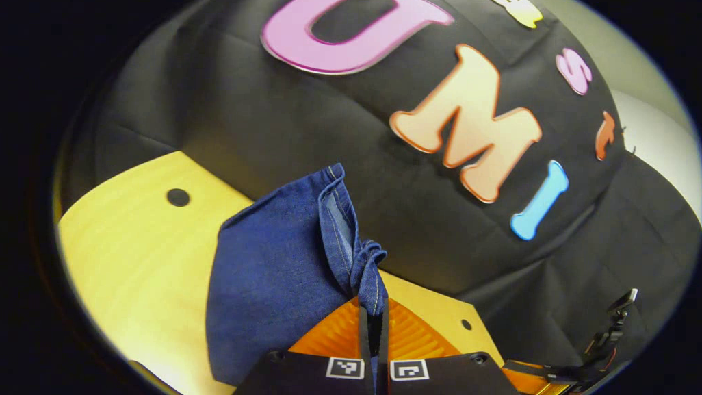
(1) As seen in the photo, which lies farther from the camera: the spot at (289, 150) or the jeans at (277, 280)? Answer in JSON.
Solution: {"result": "spot at (289, 150)"}
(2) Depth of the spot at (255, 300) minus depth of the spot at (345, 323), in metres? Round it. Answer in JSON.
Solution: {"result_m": 0.04}
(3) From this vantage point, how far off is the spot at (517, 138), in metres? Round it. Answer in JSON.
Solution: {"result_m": 0.35}
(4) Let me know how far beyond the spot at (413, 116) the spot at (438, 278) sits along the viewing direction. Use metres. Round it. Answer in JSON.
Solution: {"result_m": 0.20}
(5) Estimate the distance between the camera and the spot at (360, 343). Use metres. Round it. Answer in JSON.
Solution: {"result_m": 0.08}
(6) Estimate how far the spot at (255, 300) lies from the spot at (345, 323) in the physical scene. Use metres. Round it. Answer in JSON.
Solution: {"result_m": 0.08}
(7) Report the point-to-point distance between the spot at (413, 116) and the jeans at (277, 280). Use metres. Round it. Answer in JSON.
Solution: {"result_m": 0.36}
